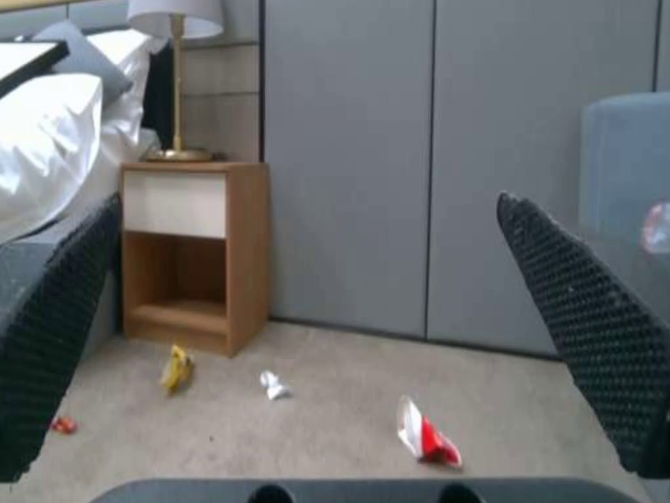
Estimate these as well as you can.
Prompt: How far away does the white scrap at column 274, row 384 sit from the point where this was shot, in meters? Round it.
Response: Roughly 1.13 m.

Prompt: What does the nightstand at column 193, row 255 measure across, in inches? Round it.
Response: Roughly 20 in.

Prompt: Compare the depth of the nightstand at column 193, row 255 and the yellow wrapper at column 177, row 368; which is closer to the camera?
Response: It's the yellow wrapper.

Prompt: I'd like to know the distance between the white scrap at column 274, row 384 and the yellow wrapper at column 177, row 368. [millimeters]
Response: Just about 261 mm.

